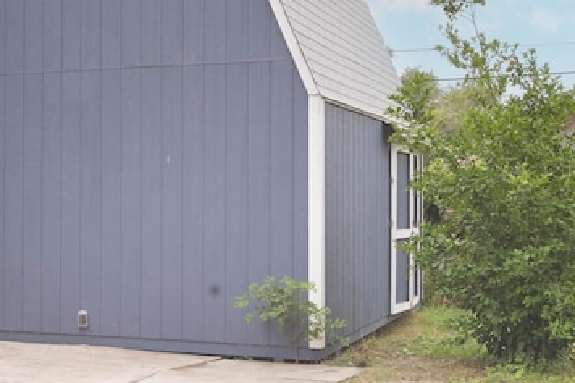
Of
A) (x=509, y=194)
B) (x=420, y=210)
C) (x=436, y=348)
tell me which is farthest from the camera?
(x=420, y=210)

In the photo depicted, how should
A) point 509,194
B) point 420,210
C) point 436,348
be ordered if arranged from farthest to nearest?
1. point 420,210
2. point 436,348
3. point 509,194

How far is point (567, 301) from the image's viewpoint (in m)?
6.62

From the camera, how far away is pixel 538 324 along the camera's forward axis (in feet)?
23.1

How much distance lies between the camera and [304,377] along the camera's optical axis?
6870mm

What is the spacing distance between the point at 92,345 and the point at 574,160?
415 centimetres

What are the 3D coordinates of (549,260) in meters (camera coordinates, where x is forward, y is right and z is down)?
(6.73, 1.80, 0.48)

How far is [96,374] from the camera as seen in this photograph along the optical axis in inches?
265

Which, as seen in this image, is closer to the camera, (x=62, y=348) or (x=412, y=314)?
(x=62, y=348)

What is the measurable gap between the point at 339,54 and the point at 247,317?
282 cm

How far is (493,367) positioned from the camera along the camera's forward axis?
7154 millimetres

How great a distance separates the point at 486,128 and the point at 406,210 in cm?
363

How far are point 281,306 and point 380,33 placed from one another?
638cm

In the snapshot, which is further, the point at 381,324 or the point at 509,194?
the point at 381,324

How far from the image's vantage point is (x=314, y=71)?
24.7 feet

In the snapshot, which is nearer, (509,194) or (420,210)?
(509,194)

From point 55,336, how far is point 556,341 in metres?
4.10

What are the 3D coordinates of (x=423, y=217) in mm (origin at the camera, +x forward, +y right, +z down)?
(11983, 1682, 319)

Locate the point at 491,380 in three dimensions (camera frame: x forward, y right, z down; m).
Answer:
(6.65, 1.39, 1.29)

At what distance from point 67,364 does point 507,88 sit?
388 cm

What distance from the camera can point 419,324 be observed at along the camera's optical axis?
34.4 feet

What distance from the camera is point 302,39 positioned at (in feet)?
25.2

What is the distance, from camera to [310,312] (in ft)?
24.1
